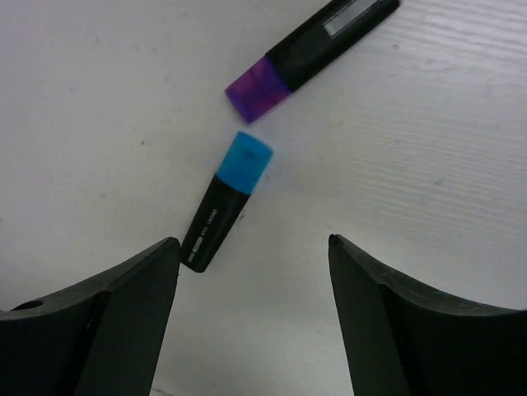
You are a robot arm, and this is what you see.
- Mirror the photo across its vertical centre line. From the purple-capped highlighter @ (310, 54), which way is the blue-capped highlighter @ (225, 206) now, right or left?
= right
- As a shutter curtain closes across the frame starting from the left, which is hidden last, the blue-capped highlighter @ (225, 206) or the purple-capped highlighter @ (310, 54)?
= the purple-capped highlighter
